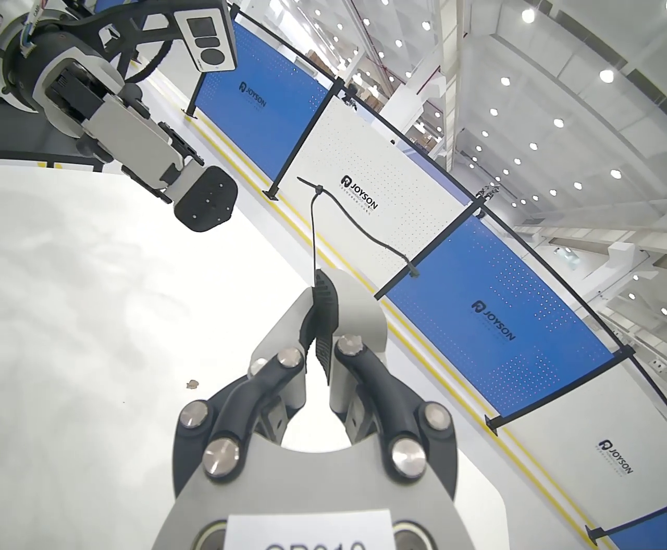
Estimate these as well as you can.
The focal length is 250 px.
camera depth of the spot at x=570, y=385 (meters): 1.6
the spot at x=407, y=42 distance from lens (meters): 4.6
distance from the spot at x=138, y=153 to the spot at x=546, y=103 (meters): 6.3
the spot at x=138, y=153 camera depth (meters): 0.2
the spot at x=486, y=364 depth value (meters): 1.8
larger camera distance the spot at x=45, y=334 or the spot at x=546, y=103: spot at x=546, y=103
